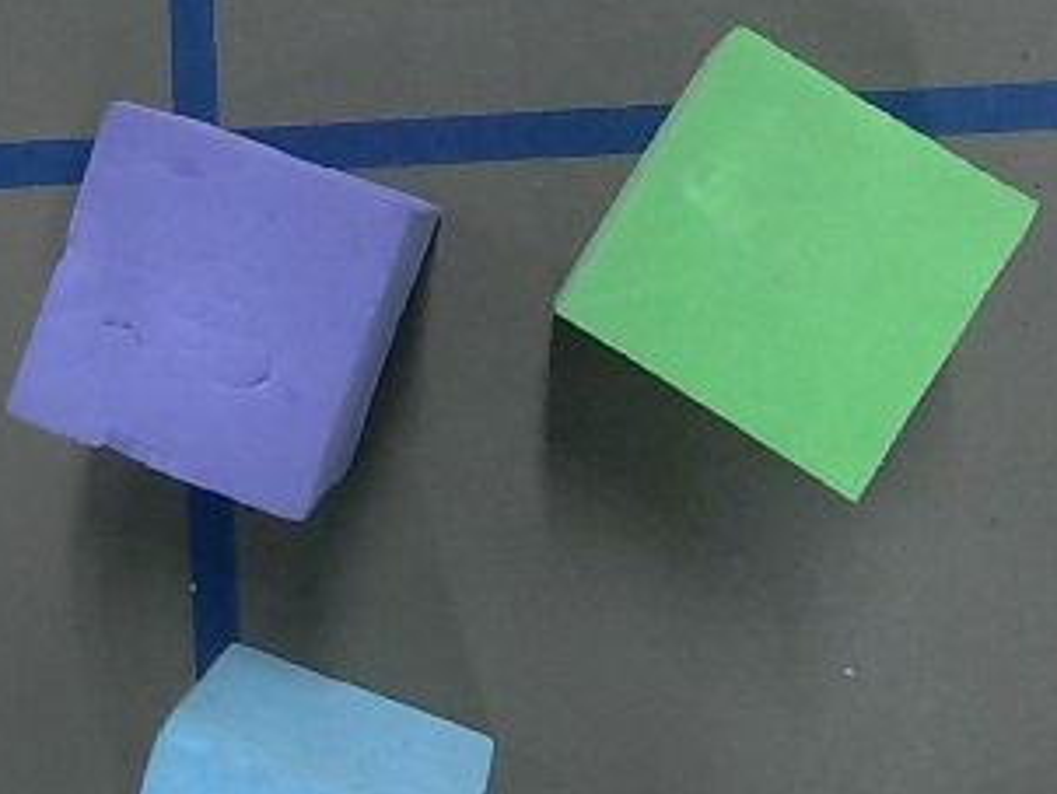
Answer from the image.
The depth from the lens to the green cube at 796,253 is 28 cm.
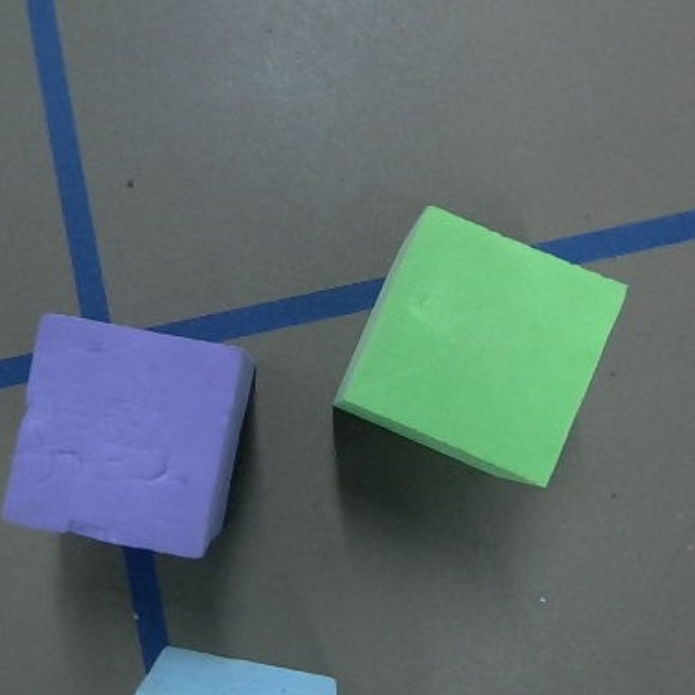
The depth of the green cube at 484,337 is 21 cm.
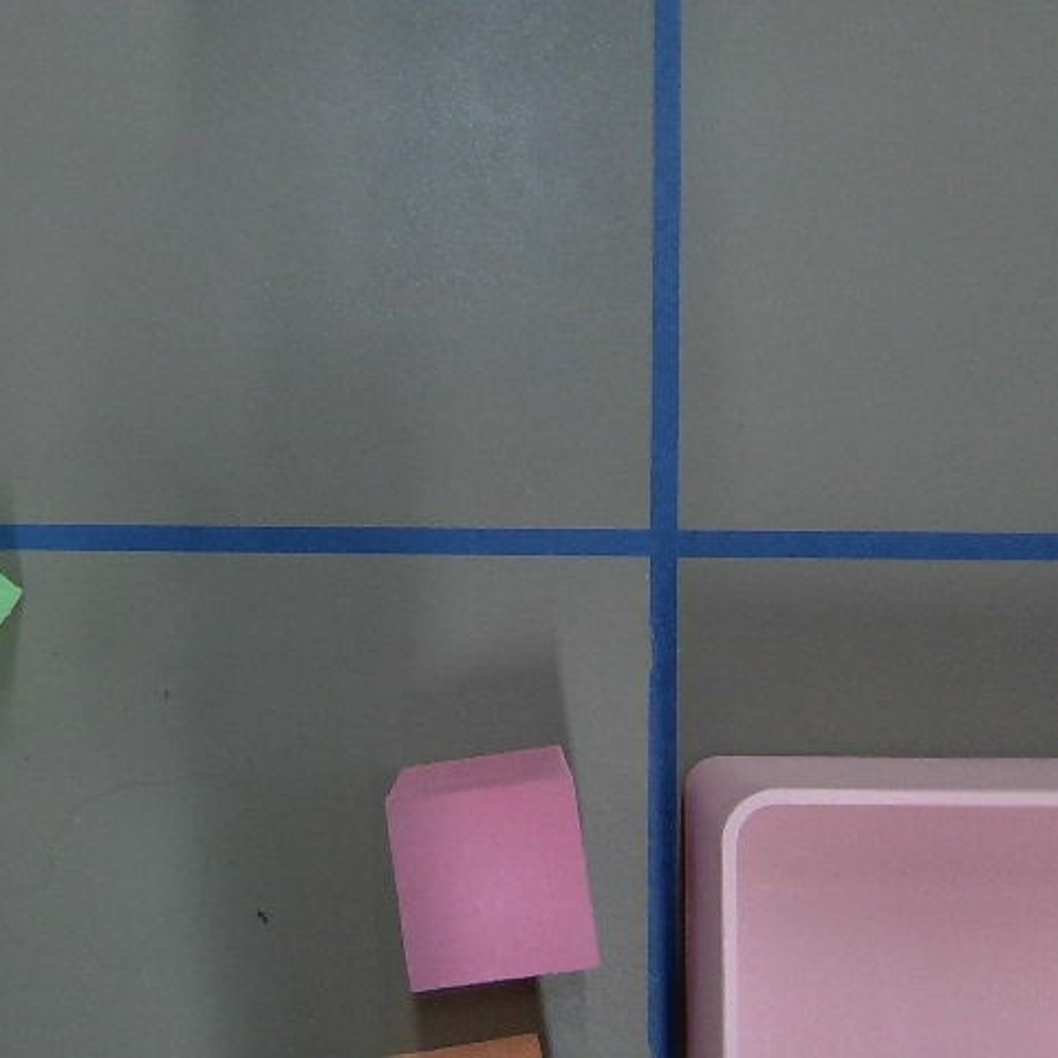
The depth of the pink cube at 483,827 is 31 cm.
